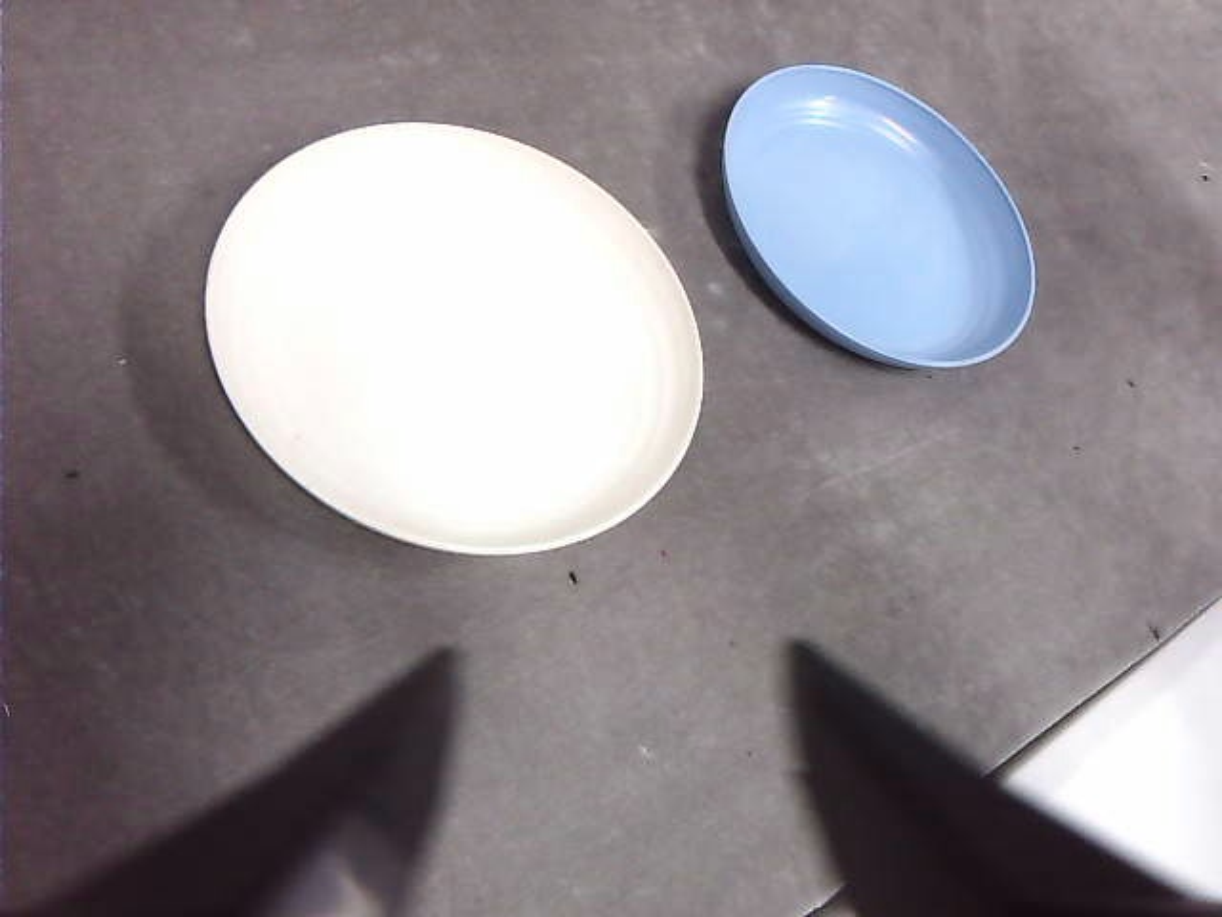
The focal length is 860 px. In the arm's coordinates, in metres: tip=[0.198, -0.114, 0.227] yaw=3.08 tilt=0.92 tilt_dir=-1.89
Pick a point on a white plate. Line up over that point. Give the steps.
White plate: at (455, 333)
Spot straight below the gripper: (436, 837)
Offset right in the image ≈ -0.015 m (measured in the arm's xy plane; from this camera angle, the point appears right of the landing spot)
Offset up in the image ≈ 0.197 m
Image right, in the arm's axes = (cos(yaw), sin(yaw)) = (cos(3.08), sin(3.08)) = (-0.998, 0.062)
Image up, in the arm's axes = (-sin(yaw), cos(yaw)) = (-0.062, -0.998)
Move = offset right × image right + offset up × image up = -0.015 × (-0.998, 0.062) + 0.197 × (-0.062, -0.998) = (0.003, -0.198) m
Goal = tip + move = (0.198, -0.114) + (0.003, -0.198) = (0.201, -0.312) m
Length of the move = √(0.003² + (-0.198)²) = 0.198 m
Lined up to begin with (within 0.02 m)? 0.198 ≥ 0.02, so no
